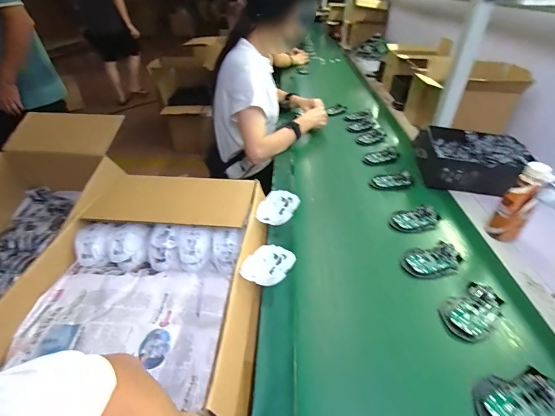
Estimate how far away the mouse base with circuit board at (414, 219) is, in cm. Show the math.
Edges: (389, 225), (439, 214)
True size ≈ 11.2 cm
Size in pixels = √((439 - 389)² + (225 - 214)²) = 51 px
Focal length ≈ 310 px
Depth = focal length × true size / size in pixels = 310 × 11.2 / 51 = 68.1 cm
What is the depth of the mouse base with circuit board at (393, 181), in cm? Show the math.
Edges: (369, 185), (412, 178)
True size ≈ 11.4 cm
Size in pixels = √((412 - 369)² + (185 - 178)²) = 44 px
Depth = focal length × true size / size in pixels = 310 × 11.4 / 44 = 80.3 cm
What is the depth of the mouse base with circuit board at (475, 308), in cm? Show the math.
Edges: (450, 332), (494, 291)
True size ≈ 9.6 cm
Size in pixels = √((494 - 450)² + (332 - 291)²) = 60 px
Depth = focal length × true size / size in pixels = 310 × 9.6 / 60 = 49.6 cm
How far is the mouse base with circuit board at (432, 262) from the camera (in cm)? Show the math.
Edges: (403, 268), (459, 253)
True size ≈ 11.0 cm
Size in pixels = √((459 - 403)² + (268 - 253)²) = 58 px
Depth = focal length × true size / size in pixels = 310 × 11.0 / 58 = 58.8 cm
